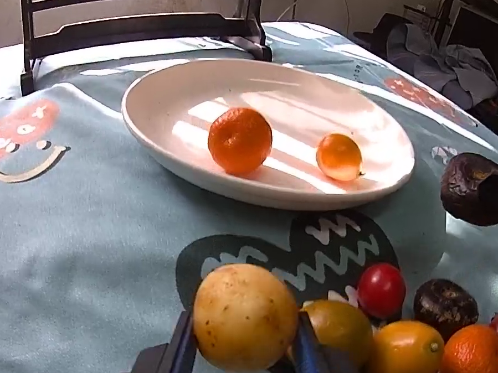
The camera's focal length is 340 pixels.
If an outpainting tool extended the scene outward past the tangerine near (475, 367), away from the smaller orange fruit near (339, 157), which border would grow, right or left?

Right

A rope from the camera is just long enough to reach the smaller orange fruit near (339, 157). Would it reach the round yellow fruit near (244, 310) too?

Yes

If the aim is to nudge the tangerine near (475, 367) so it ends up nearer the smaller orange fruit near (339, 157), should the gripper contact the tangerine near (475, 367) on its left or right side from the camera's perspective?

Right

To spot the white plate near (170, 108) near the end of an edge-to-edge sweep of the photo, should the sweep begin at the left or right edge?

Right

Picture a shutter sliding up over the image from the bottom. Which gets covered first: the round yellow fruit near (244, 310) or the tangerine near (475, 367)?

The tangerine

